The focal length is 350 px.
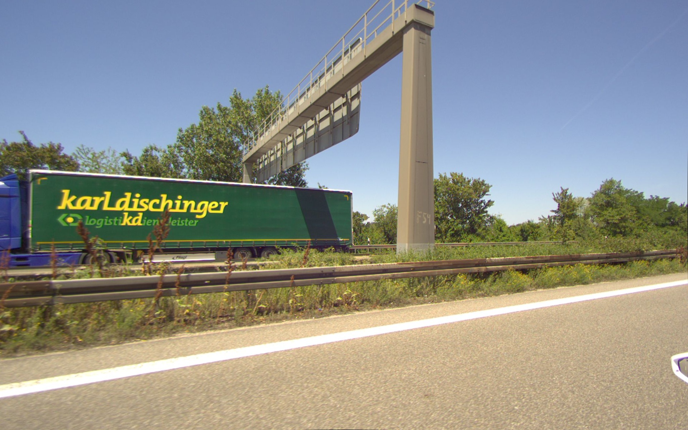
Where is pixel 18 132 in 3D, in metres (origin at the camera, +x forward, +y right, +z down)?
(22.24, -20.72, -5.17)

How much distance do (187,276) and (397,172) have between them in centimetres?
569

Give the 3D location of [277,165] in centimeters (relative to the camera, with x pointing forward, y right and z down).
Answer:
(2219, -437, -315)

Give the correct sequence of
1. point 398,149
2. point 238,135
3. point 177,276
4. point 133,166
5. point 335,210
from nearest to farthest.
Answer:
point 177,276 < point 398,149 < point 335,210 < point 133,166 < point 238,135

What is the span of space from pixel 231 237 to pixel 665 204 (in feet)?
294

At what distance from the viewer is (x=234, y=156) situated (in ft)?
94.1

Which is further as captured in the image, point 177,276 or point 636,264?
point 636,264

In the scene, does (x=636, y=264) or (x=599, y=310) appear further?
(x=636, y=264)

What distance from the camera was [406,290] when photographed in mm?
7127

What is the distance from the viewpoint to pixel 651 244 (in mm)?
13226

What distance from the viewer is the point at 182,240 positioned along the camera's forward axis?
1686 centimetres

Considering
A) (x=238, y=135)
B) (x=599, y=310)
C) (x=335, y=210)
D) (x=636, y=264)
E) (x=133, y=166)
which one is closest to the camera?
(x=599, y=310)

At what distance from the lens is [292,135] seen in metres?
19.7

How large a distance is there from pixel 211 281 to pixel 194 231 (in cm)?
1288

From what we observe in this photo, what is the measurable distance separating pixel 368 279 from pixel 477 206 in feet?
126

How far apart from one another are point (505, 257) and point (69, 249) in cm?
1680

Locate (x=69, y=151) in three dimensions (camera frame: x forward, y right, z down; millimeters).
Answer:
(26953, -21197, -4831)

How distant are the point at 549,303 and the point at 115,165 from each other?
32.2m

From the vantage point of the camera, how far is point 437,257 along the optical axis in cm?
755

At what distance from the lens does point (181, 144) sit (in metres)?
26.8

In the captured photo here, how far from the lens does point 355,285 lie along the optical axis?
7134 mm

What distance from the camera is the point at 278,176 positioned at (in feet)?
104

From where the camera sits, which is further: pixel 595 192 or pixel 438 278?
pixel 595 192
